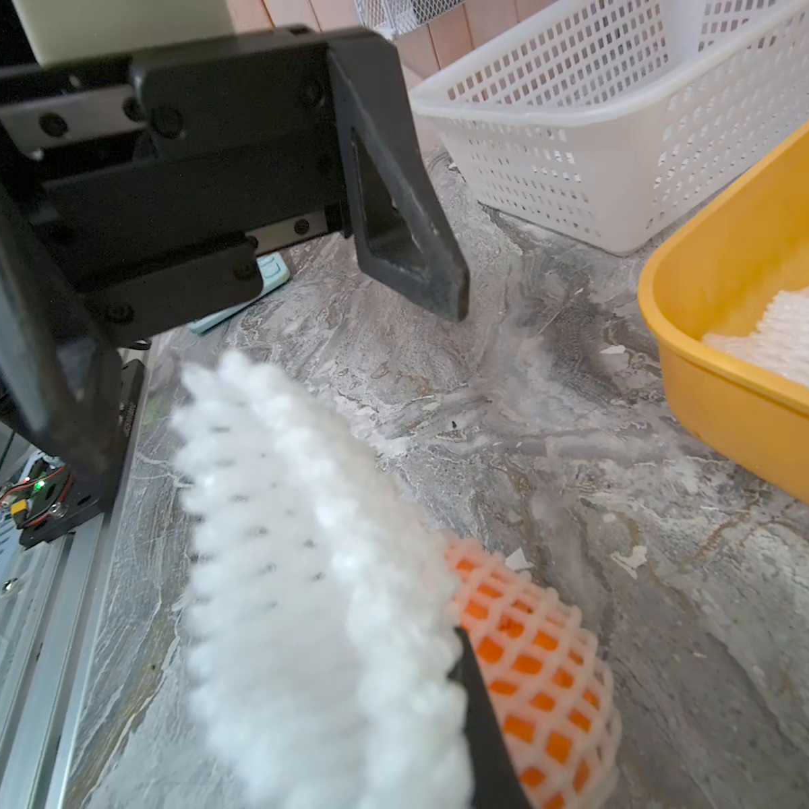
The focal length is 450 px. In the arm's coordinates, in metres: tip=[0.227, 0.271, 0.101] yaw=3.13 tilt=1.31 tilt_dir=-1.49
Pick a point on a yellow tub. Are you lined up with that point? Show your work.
Yellow tub: pixel (783, 228)
Going straight down, the gripper lands at: (530, 759)
Offset right in the image ≈ 0.170 m
Offset up in the image ≈ 0.196 m
Image right, in the arm's axes = (cos(yaw), sin(yaw)) = (cos(3.13), sin(3.13)) = (-1.000, 0.012)
Image up, in the arm's axes = (-sin(yaw), cos(yaw)) = (-0.012, -1.000)
Move = offset right × image right + offset up × image up = 0.170 × (-1.000, 0.012) + 0.196 × (-0.012, -1.000) = (-0.172, -0.194) m
New position = tip + move = (0.227, 0.271) + (-0.172, -0.194) = (0.055, 0.077) m
Distance to move = √((-0.172)² + (-0.194)²) = 0.259 m
Lined up (within 0.02 m)? 0.259 ≥ 0.02, so no
